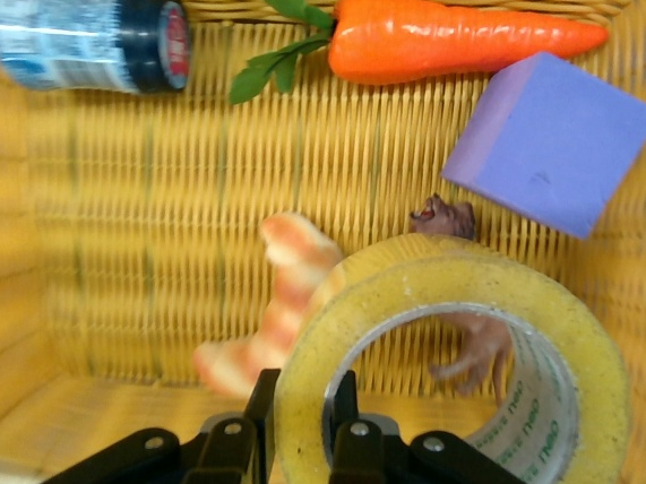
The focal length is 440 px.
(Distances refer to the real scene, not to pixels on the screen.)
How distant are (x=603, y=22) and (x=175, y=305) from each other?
0.938ft

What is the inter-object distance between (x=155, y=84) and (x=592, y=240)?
244 mm

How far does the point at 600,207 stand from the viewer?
7.28 inches

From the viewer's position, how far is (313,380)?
12.7cm

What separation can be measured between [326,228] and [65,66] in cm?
15.2

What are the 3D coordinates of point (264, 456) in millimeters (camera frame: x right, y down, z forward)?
(-17, 62, 128)

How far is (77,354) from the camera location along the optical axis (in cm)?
28.6

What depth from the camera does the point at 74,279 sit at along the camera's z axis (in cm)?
27.6

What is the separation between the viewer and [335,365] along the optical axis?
0.125 meters

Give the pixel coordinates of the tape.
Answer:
(461, 338)

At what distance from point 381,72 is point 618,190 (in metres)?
0.135

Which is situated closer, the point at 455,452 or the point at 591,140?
the point at 455,452

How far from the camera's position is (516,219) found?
244 mm

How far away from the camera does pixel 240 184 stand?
25.6 cm

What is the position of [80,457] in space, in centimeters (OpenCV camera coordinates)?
(-13.4, 12.0, 24.7)

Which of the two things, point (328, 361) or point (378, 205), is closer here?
point (328, 361)

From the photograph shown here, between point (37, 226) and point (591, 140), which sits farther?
point (37, 226)

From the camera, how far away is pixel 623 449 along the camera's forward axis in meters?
0.125
